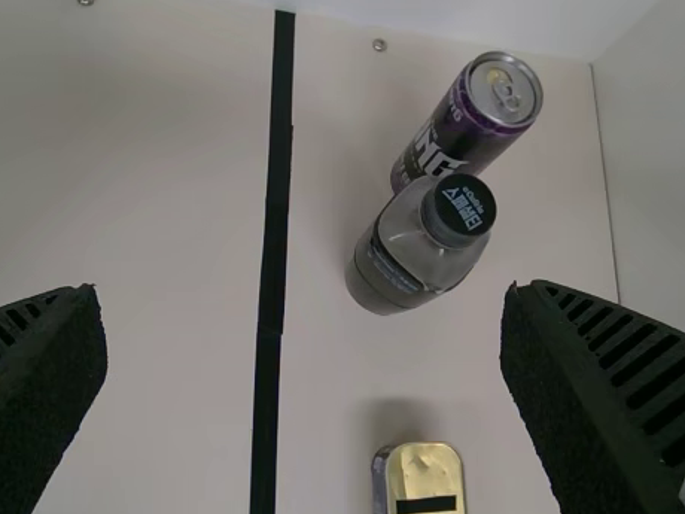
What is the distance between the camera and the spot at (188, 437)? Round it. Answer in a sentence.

The spot at (188, 437) appears at a camera distance of 41 cm.

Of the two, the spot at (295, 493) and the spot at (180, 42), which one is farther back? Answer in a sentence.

Between the spot at (180, 42) and the spot at (295, 493), the one that lies farther from the camera is the spot at (180, 42).

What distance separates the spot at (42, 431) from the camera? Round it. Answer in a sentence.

In this image, the depth of the spot at (42, 431) is roughly 9 cm.

